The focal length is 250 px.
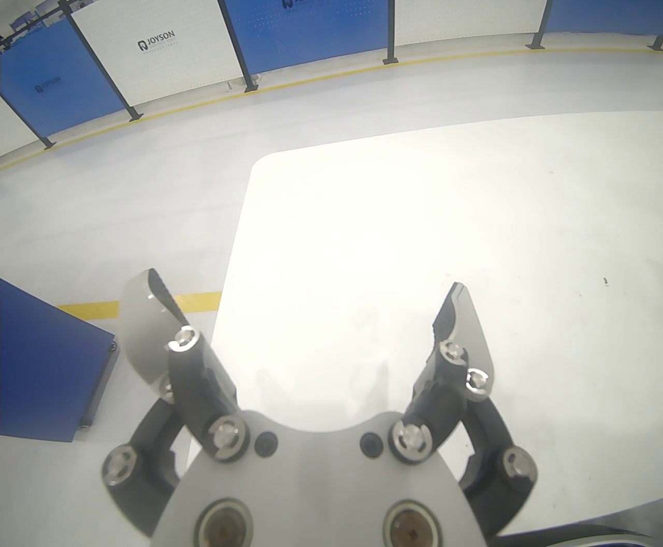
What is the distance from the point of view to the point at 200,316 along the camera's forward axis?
1197 mm

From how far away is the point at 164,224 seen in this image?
5.311ft

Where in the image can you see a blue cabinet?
(46,357)

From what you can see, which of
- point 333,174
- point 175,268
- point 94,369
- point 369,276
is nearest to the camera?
point 369,276

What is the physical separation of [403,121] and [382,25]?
1266mm

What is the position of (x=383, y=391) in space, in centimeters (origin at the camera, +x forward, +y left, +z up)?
(24.7, -6.2, -11.8)

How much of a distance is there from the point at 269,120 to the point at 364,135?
0.92 m

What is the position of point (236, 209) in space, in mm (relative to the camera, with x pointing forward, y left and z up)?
(1574, 539, 409)

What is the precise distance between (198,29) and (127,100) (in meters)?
1.28

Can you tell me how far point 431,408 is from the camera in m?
0.07

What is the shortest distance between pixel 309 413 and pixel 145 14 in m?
3.48

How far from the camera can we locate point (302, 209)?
0.42 m

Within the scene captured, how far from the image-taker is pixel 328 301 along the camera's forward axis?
31.3cm

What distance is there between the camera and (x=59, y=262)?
161.3 centimetres

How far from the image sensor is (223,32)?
2.20 metres

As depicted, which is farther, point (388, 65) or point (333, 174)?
point (388, 65)

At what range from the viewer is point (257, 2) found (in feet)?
6.59

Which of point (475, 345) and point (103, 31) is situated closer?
point (475, 345)
